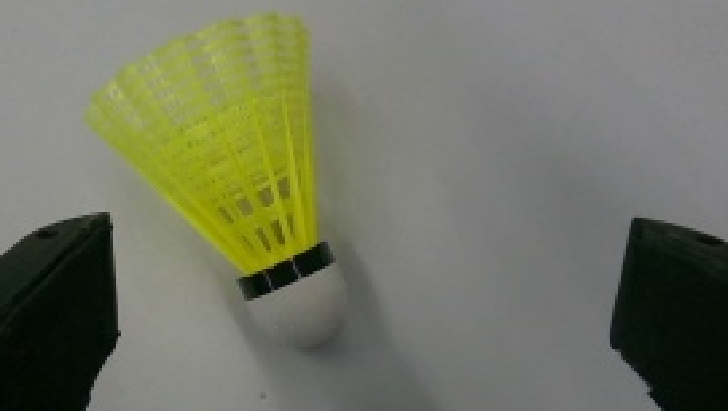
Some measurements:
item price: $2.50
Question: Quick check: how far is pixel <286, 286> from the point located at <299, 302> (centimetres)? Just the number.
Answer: 0.5

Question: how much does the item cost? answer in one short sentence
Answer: the item costs $2.50.

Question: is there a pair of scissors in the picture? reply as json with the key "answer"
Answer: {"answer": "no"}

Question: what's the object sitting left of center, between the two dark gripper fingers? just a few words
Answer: a yellow shuttlecock

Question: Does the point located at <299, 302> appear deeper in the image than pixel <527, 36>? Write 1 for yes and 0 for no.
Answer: 0

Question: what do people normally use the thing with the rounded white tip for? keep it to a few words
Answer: playing badminton

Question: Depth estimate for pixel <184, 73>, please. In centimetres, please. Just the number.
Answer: 13.1

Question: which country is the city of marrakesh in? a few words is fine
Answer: morocco

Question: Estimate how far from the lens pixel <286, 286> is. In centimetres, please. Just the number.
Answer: 14.8

